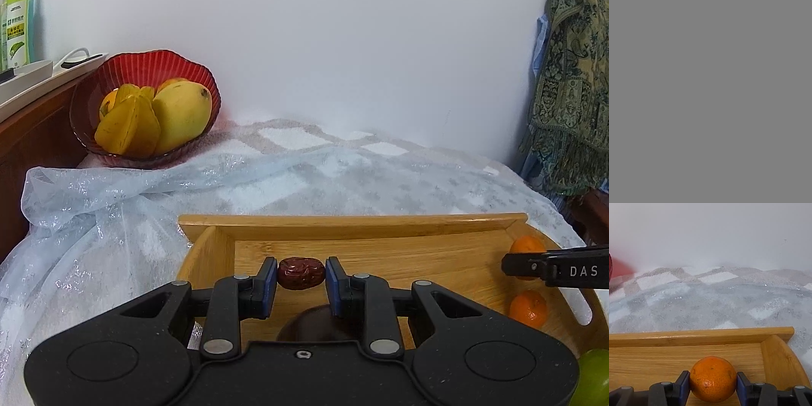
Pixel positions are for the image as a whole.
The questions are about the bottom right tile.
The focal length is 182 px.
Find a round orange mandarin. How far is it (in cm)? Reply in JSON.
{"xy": [713, 379], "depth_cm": 12.2}
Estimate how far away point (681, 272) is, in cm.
47.3
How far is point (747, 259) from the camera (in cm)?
48.3
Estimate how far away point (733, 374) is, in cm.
12.9
